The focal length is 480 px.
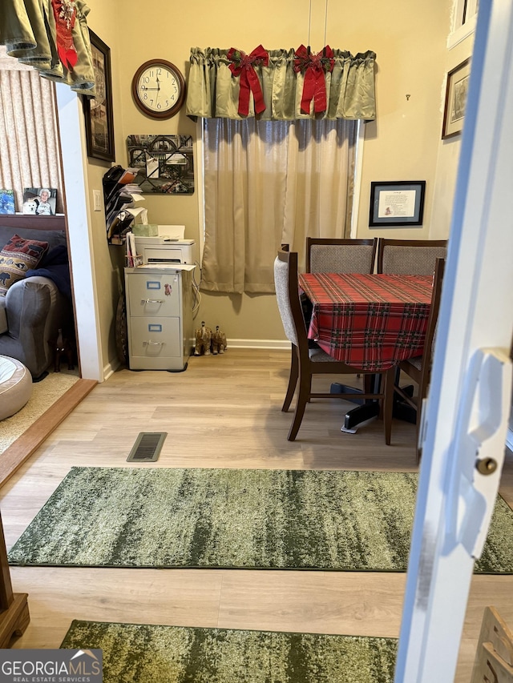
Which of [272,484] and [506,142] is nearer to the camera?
[506,142]

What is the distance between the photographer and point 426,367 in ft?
7.41

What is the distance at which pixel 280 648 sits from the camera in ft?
4.50

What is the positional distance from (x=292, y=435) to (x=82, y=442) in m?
1.11

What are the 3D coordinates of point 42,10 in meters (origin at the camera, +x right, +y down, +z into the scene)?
(-0.91, -1.40, 2.02)

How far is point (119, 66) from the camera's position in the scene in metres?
3.60

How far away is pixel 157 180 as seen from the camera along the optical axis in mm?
3793

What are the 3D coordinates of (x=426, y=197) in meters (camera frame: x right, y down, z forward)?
(1.35, -1.15, 3.81)

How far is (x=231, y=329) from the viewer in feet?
13.5

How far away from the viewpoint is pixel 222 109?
11.5 feet

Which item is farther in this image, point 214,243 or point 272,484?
point 214,243

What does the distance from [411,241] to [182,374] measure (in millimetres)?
1877

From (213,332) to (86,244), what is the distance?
4.49 ft

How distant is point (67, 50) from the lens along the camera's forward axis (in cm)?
241

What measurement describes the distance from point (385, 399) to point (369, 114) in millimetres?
2233

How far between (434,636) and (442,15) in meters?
4.20

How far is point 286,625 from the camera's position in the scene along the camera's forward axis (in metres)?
1.45

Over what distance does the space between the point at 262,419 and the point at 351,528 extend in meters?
1.02

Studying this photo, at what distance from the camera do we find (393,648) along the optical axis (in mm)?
1369

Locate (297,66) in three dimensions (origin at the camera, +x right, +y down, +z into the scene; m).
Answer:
(0.30, -1.99, 3.44)

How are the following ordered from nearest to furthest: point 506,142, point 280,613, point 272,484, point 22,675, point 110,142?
point 506,142, point 22,675, point 280,613, point 272,484, point 110,142

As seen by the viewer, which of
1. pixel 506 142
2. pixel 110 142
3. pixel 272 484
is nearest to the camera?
pixel 506 142
